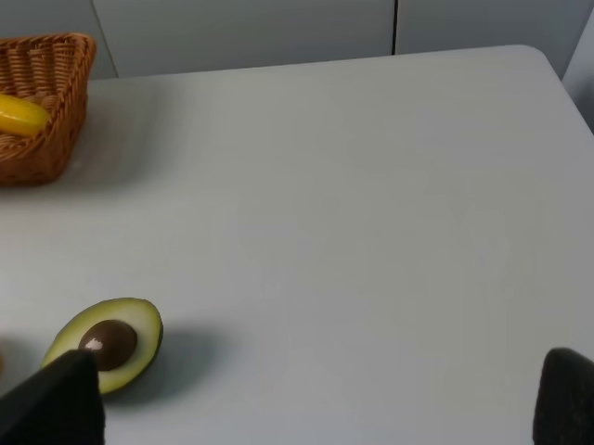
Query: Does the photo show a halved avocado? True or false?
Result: True
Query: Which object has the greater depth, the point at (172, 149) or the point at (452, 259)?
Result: The point at (172, 149)
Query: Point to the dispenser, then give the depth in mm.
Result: Not visible
